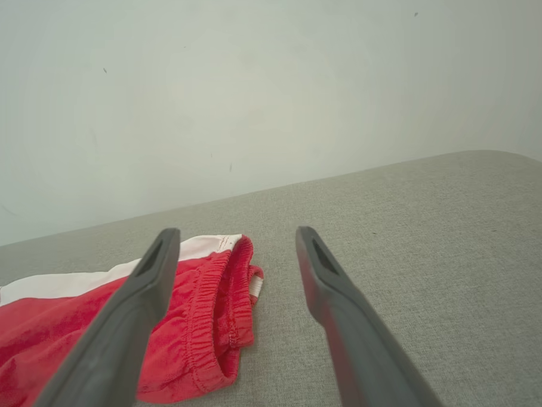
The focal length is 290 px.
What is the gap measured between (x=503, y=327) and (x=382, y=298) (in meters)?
0.075

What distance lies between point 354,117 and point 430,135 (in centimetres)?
15.2

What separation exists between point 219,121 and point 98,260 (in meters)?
0.336

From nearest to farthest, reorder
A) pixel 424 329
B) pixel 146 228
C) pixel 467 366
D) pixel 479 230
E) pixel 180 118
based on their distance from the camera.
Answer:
pixel 467 366 < pixel 424 329 < pixel 479 230 < pixel 146 228 < pixel 180 118

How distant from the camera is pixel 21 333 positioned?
0.211 meters

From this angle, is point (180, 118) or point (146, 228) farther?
point (180, 118)

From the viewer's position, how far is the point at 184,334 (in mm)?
185

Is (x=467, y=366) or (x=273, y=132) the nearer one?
(x=467, y=366)

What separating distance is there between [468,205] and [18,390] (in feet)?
1.409

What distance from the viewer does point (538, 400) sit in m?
0.156

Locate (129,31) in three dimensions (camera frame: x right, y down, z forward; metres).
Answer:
(-0.249, -0.304, 0.491)

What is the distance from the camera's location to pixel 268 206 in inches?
15.48

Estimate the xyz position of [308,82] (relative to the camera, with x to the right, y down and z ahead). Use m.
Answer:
(0.068, -0.219, 0.538)

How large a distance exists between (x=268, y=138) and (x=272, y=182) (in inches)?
3.70

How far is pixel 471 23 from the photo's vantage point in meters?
0.499

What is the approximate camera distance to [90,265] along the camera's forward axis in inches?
13.64

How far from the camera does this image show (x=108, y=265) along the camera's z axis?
1.109 feet

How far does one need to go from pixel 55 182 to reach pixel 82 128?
0.152 m

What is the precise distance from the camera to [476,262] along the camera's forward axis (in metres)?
0.243

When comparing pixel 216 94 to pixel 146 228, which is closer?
pixel 146 228

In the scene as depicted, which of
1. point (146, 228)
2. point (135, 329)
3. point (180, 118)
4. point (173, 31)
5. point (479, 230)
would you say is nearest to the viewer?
point (135, 329)

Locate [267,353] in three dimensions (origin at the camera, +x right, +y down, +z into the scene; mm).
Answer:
(-3, 107, 207)

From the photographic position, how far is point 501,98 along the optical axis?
1.806ft
